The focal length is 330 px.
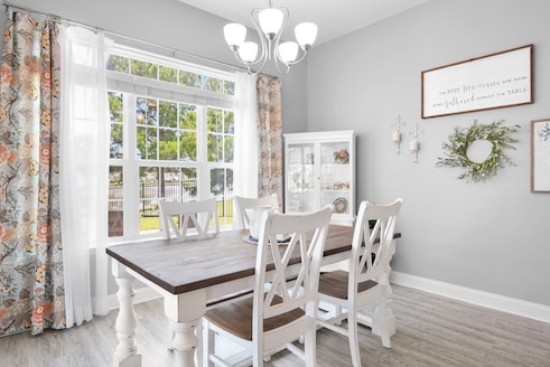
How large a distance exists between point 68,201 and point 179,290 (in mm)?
1766

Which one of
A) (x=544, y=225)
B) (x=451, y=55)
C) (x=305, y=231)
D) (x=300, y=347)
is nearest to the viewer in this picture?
(x=305, y=231)

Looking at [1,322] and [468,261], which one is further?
[468,261]

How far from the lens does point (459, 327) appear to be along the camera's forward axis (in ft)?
8.57

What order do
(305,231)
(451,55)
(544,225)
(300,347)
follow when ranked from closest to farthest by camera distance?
1. (305,231)
2. (300,347)
3. (544,225)
4. (451,55)

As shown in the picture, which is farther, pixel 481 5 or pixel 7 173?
pixel 481 5

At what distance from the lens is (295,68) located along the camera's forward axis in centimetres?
449

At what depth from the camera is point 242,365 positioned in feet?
6.42

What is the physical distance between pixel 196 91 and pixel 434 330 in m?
3.04

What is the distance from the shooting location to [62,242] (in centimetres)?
251

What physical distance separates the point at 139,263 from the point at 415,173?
115 inches

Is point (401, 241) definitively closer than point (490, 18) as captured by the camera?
No

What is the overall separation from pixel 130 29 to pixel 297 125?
2296 millimetres

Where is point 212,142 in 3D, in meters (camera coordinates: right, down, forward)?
(-0.69, -0.45, 3.68)

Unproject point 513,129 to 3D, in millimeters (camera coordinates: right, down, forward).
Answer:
(2044, -466, 2900)

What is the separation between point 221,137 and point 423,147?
2164 millimetres

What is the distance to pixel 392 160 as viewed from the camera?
3717 mm

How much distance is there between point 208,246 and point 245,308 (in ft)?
1.41

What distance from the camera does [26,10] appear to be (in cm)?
243

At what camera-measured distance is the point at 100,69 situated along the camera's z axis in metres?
2.74

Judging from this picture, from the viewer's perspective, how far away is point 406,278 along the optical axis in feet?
11.9

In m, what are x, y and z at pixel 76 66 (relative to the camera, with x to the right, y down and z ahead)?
(-1.58, -0.94, 2.63)

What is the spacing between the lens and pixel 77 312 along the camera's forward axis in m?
2.57
